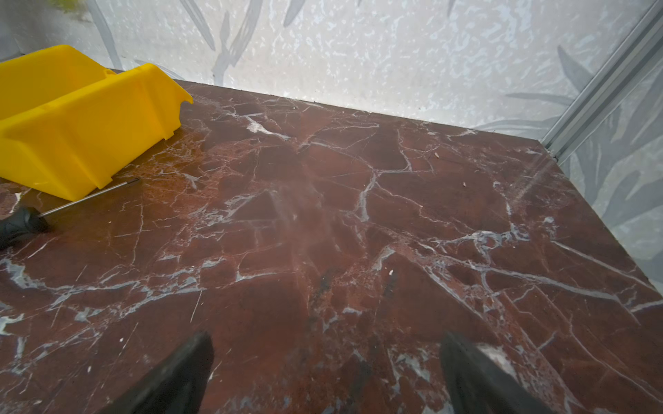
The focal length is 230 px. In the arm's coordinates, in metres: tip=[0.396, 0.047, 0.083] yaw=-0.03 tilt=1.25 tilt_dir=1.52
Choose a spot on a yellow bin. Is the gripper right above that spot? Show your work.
Yellow bin: pixel (84, 117)
Where the gripper would land: (311, 381)
Gap right in the picture ≈ -0.207 m
Gap up in the picture ≈ 0.167 m
Picture right, in the arm's axes = (cos(yaw), sin(yaw)) = (cos(-0.03), sin(-0.03)) = (1.000, -0.030)
Picture up, in the arm's axes = (-sin(yaw), cos(yaw)) = (0.030, 1.000)
Move = gap right · picture right + gap up · picture up = -0.207 · (1.000, -0.030) + 0.167 · (0.030, 1.000) = (-0.202, 0.173) m
Goal = tip + move = (0.396, 0.047) + (-0.202, 0.173) = (0.194, 0.220) m
Length of the move = √((-0.202)² + 0.173²) = 0.266 m
Lined up (within 0.02 m)? 0.266 ≥ 0.02, so no
